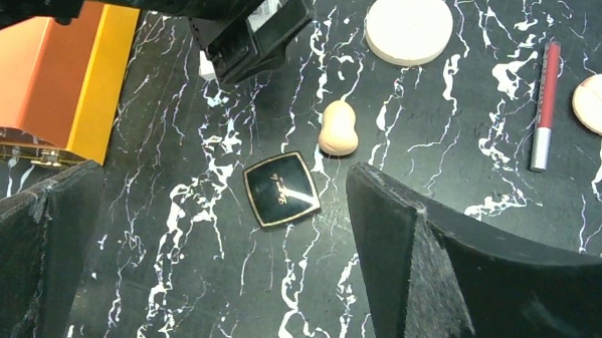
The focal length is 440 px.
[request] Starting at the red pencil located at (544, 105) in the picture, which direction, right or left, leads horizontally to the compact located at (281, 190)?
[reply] left
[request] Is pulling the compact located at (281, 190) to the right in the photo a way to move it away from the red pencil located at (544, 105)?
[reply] no
